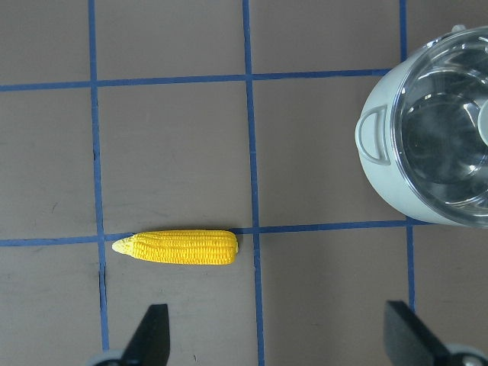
lateral delta fingertips to the pot at 422,126
(Unit: cm) Leave out the unit. Positive means right.

24

How deep is the pot at 422,126 relative to the fingertips, in the gripper's pointing direction, in cm? Leave out the unit.

36

